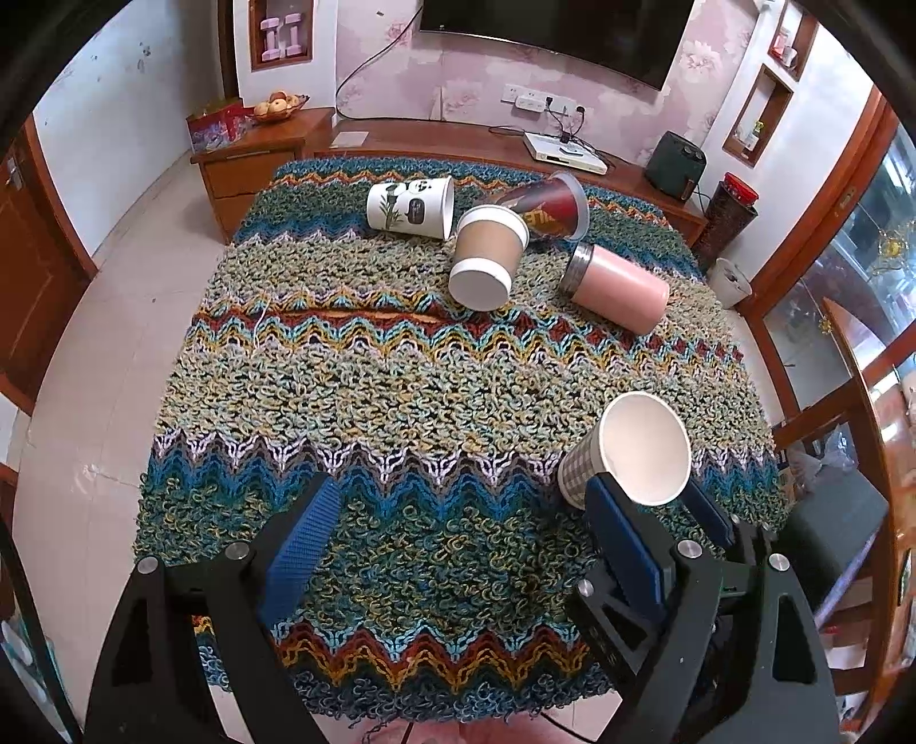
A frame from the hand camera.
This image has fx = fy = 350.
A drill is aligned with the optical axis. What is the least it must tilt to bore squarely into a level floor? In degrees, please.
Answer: 31
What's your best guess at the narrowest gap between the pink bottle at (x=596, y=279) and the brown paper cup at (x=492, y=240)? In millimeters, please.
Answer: 44
